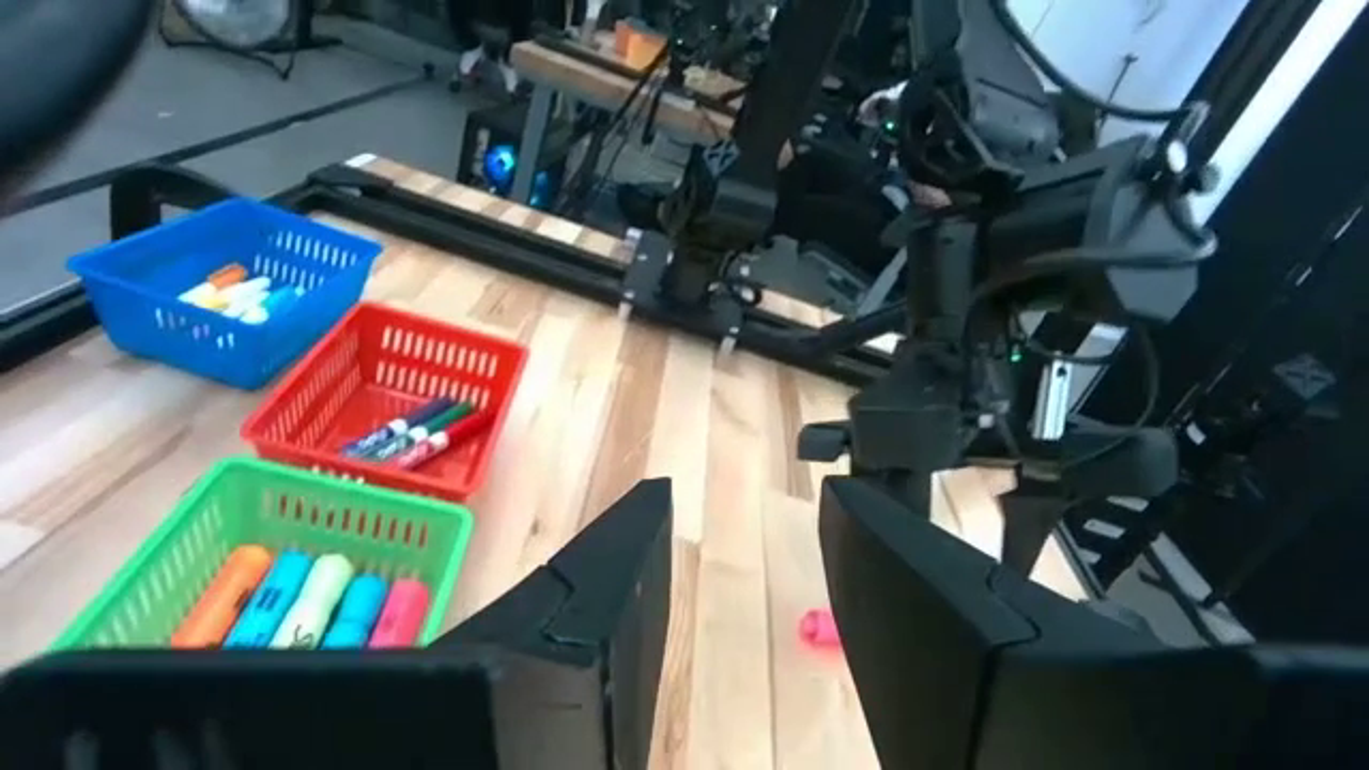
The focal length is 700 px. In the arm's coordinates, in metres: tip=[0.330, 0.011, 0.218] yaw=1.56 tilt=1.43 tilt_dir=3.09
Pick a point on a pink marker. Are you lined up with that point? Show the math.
Pink marker: pixel (407, 602)
Spot straight below the gripper: below the picture
Error right in the picture ≈ -0.090 m
Error up in the picture ≈ 0.147 m
Picture right, in the arm's axes = (cos(yaw), sin(yaw)) = (cos(1.56), sin(1.56)) = (0.011, 1.000)
Picture up, in the arm's axes = (-sin(yaw), cos(yaw)) = (-1.000, 0.011)
Move = error right × picture right + error up × picture up = -0.090 × (0.011, 1.000) + 0.147 × (-1.000, 0.011) = (-0.148, -0.088) m
New position = tip + move = (0.330, 0.011) + (-0.148, -0.088) = (0.182, -0.077) m
Length of the move = √((-0.148)² + (-0.088)²) = 0.172 m
Lined up (within 0.02 m)? 0.172 ≥ 0.02, so no
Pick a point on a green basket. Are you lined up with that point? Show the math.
Green basket: pixel (264, 503)
Spot straight below the gripper: below the picture
Error right in the picture ≈ -0.162 m
Error up in the picture ≈ 0.164 m
Picture right, in the arm's axes = (cos(yaw), sin(yaw)) = (cos(1.56), sin(1.56)) = (0.011, 1.000)
Picture up, in the arm's axes = (-sin(yaw), cos(yaw)) = (-1.000, 0.011)
Move = error right × picture right + error up × picture up = -0.162 × (0.011, 1.000) + 0.164 × (-1.000, 0.011) = (-0.166, -0.160) m
New position = tip + move = (0.330, 0.011) + (-0.166, -0.160) = (0.164, -0.149) m
Length of the move = √((-0.166)² + (-0.160)²) = 0.231 m
Lined up (within 0.02 m)? 0.231 ≥ 0.02, so no
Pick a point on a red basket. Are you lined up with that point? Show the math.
Red basket: pixel (392, 360)
Spot straight below the gripper: below the picture
Error right in the picture ≈ -0.164 m
Error up in the picture ≈ 0.327 m
Picture right, in the arm's axes = (cos(yaw), sin(yaw)) = (cos(1.56), sin(1.56)) = (0.011, 1.000)
Picture up, in the arm's axes = (-sin(yaw), cos(yaw)) = (-1.000, 0.011)
Move = error right × picture right + error up × picture up = -0.164 × (0.011, 1.000) + 0.327 × (-1.000, 0.011) = (-0.329, -0.160) m
New position = tip + move = (0.330, 0.011) + (-0.329, -0.160) = (0.001, -0.149) m
Length of the move = √((-0.329)² + (-0.160)²) = 0.366 m
Lined up (within 0.02 m)? 0.366 ≥ 0.02, so no
